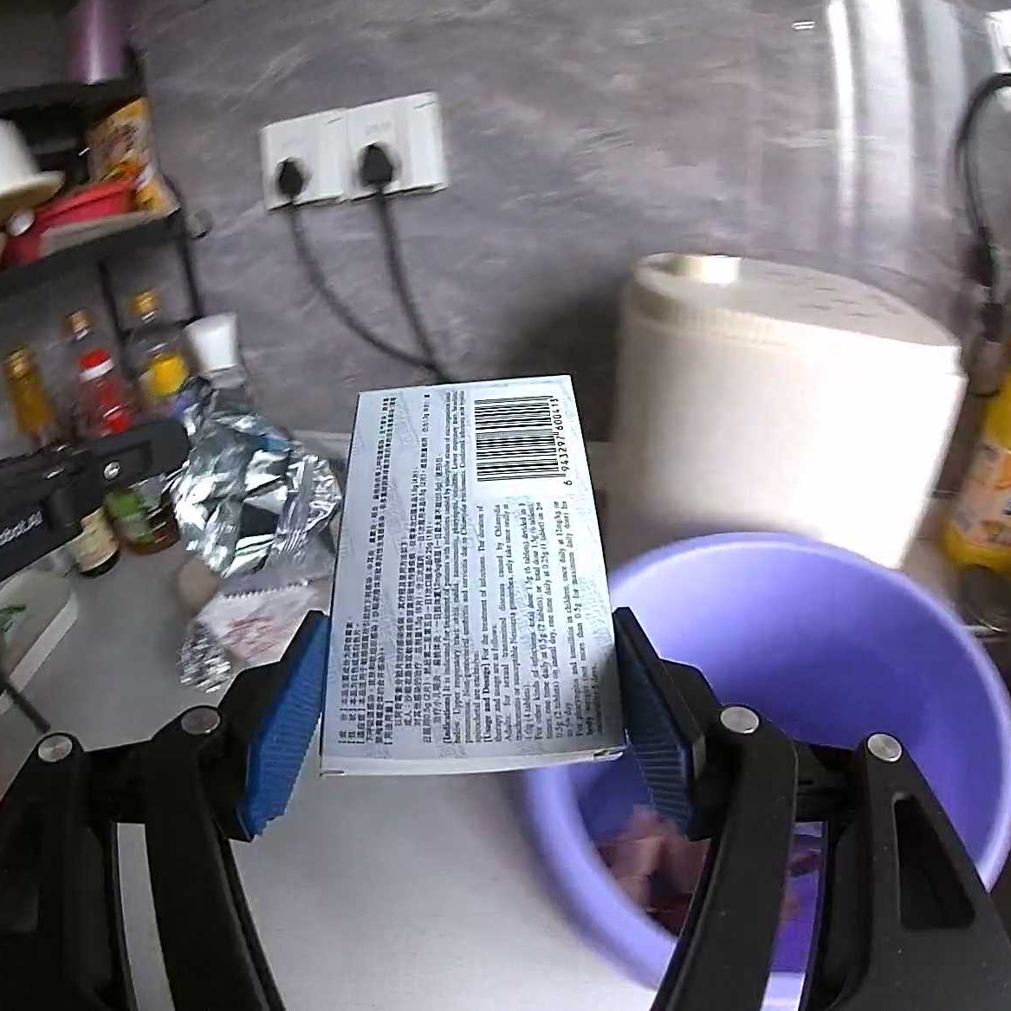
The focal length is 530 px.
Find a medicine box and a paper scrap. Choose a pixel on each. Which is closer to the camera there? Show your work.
Medicine box: pixel (468, 579), depth ≈ 11.6 cm
Paper scrap: pixel (247, 622), depth ≈ 36.3 cm
Comparison: 11.6 < 36.3
Closer: medicine box
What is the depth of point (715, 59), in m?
0.283
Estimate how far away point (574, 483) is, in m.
0.128
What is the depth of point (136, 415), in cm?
45.0
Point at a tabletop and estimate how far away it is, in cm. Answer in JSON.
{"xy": [381, 856], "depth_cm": 24.6}
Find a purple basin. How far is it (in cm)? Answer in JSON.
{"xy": [901, 622], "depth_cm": 17.2}
